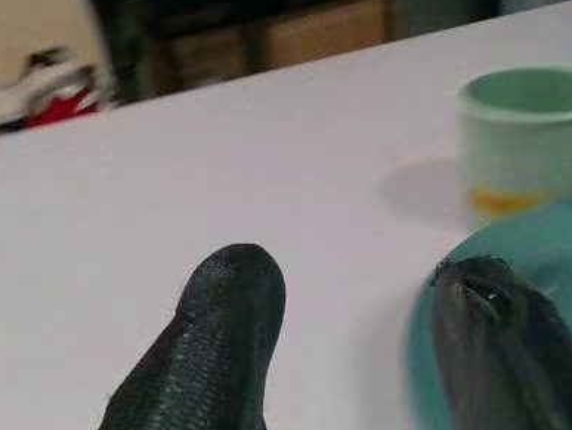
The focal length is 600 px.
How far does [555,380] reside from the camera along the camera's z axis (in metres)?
0.06

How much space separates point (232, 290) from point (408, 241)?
26.6cm

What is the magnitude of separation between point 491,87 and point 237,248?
27.8 cm

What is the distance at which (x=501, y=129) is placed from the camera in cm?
29.8

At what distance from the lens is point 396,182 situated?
397mm

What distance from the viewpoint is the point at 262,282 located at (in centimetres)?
9.1

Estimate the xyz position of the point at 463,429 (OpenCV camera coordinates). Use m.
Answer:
(0.025, 0.031, 0.084)

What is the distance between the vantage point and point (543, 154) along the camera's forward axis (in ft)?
0.96

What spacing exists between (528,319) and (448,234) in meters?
0.27

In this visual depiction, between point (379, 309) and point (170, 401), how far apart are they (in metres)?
0.24

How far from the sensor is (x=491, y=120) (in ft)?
0.99

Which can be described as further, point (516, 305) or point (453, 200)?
point (453, 200)

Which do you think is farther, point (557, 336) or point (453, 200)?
point (453, 200)

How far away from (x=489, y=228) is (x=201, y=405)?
248 mm

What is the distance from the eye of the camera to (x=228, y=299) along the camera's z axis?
81 millimetres

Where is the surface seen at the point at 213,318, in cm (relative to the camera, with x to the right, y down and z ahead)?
(-0.9, 1.3, 7.5)

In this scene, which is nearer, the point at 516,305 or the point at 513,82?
the point at 516,305

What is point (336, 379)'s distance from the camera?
255 millimetres

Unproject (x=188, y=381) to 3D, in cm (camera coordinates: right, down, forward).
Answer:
(-1.1, 1.8, 6.5)

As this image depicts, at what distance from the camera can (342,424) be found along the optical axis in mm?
236
